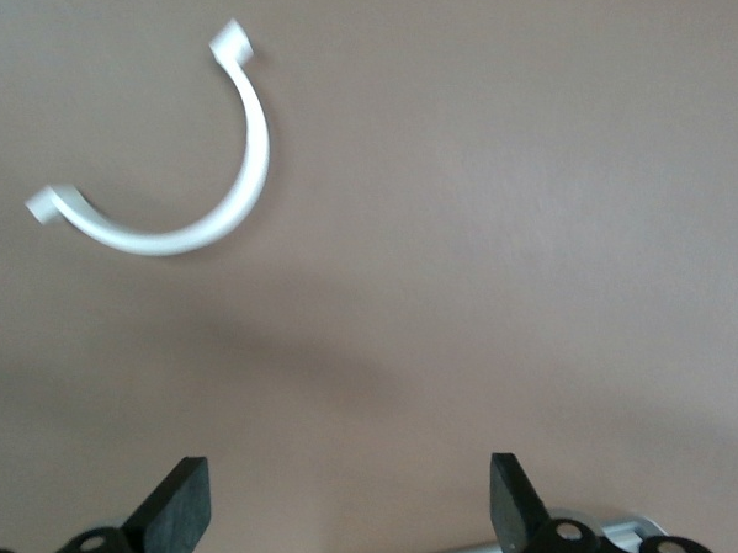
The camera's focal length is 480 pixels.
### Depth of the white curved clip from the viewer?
34.9 cm

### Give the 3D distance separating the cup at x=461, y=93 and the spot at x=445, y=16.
This photo doesn't show any cup.

